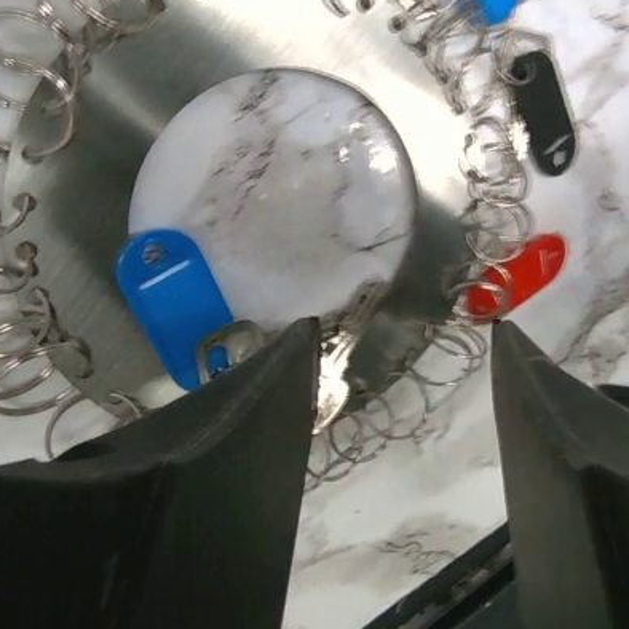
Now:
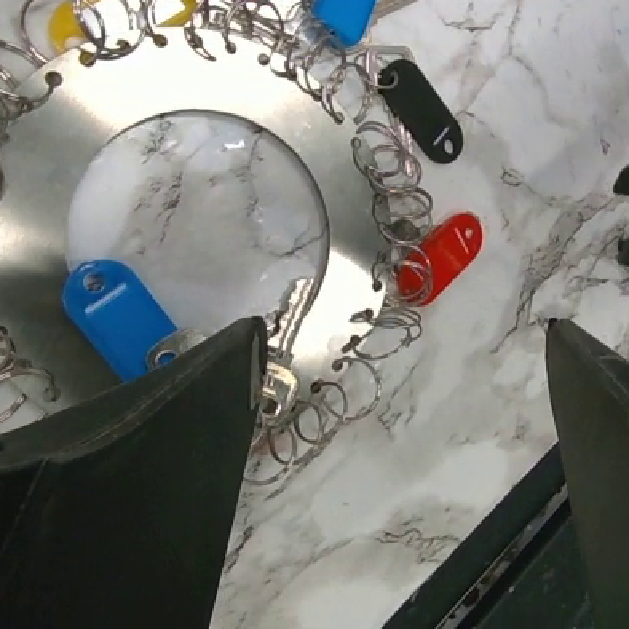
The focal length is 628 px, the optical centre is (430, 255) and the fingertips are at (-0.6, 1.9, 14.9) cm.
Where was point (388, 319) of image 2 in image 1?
[449, 336]
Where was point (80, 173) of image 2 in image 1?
[164, 123]
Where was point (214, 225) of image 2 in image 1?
[296, 206]
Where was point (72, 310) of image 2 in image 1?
[125, 282]
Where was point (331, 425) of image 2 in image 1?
[364, 435]
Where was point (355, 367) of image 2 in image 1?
[403, 382]
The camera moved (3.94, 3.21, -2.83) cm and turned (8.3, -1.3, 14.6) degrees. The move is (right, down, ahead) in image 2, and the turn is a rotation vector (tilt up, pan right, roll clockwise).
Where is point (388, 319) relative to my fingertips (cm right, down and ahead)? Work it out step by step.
In image 1: (449, 336)
Lens distortion: small
Without the rotation = (449, 336) rotated by (-8.3, 1.3, -14.6) degrees = (496, 421)
Shift in x = 496 - 388 = 108 px
Pixels from centre = 496 - 430 = 66 px
Depth = (focal length * move right - pixels from centre * move ahead) / shift = (628 * 3.94 - 66 * (-2.83)) / 108 = (2474.32 - (-186.78)) / 108 = 2661.1 / 108 = 24.6 cm
Right of the camera = (x - centre x) * depth / focal length = (388 - 430) * 24.6 / 628 = -1.6 cm
Down from the camera = (y - centre y) * depth / focal length = (319 - 255) * 24.6 / 628 = 2.5 cm
From the fingertips = (right, down, depth) - fingertips = (-1.6, 2.5, 24.6) - (-0.6, 1.9, 14.9) = (-1.0, 0.6, 9.7) cm
Is that point where the fingertips would close? no
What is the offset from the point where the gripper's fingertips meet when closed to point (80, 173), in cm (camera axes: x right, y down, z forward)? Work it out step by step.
In image 1: (164, 123)
Lens distortion: small
Without the rotation = (164, 123) rotated by (-8.3, 1.3, -14.6) degrees = (171, 283)
Shift in y = 283 - 173 = 110 px
Pixels from centre = 283 - 255 = 28 px
Depth = (focal length * move down - pixels from centre * move ahead) / shift = (628 * 3.21 - 28 * (-2.83)) / 110 = (2015.88 - (-79.24)) / 110 = 2095.12 / 110 = 19.0 cm
Right of the camera ~ -10.7 cm
Down from the camera ~ -2.5 cm
From the fingertips = (right, down, depth) - fingertips = (-10.7, -2.5, 19.0) - (-0.6, 1.9, 14.9) = (-10.1, -4.4, 4.1) cm
Is that point where the fingertips would close? no
